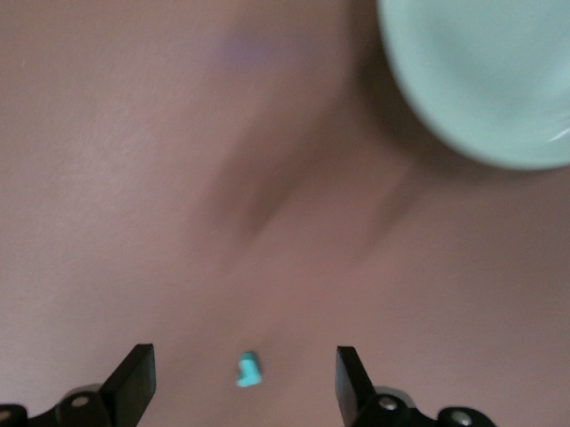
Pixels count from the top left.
fingertip-to-teal letter lateral offset (centimeters; count right as positive): -0.6
the green plate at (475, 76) lateral offset from jaws (centimeters; positive means right): +12.4
the teal letter offset from the gripper tips along pointing direction (centimeters): 9.8
the green plate forward offset from the jaw tips along the gripper's pointing direction (centimeters): 5.0
